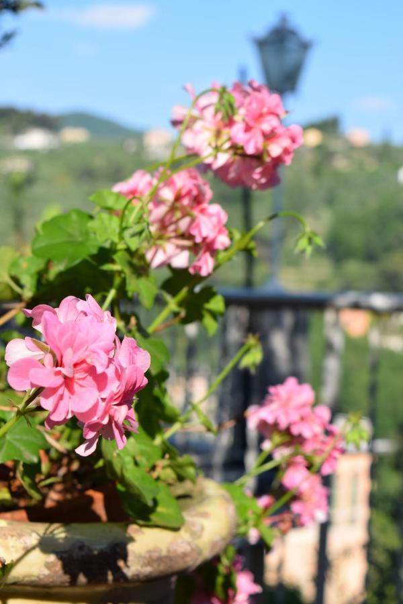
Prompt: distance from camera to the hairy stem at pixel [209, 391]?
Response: 95.2 cm.

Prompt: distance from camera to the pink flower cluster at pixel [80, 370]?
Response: 64.6 cm.

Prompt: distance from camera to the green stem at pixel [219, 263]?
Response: 91.2 cm.

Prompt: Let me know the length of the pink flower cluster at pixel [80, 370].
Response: 8.4 cm.

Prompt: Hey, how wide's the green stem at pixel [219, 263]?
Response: 0.4 cm.

